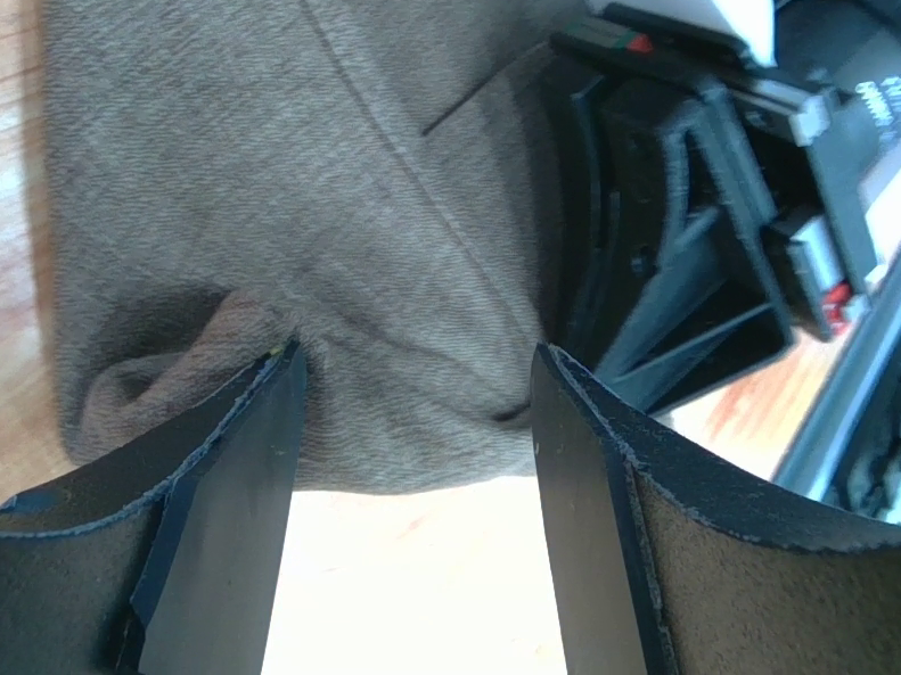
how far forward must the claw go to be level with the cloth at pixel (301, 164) 4.9 cm.
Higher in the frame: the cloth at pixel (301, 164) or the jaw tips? The cloth at pixel (301, 164).
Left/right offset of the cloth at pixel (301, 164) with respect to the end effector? Left by 2.8 cm.
